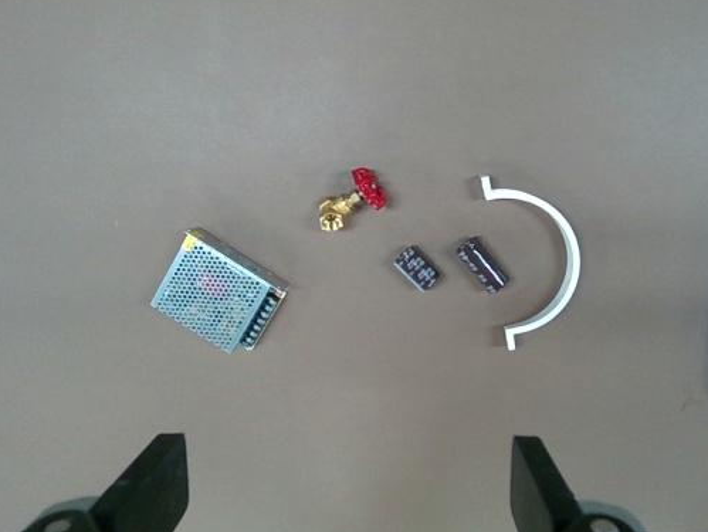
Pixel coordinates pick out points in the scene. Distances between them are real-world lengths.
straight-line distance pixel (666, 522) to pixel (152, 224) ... 72.2 centimeters
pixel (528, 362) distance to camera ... 63.9 centimeters
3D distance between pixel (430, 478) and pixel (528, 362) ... 19.3 centimeters
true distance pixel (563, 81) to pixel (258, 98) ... 33.5 centimeters
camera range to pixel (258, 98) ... 62.0 centimeters
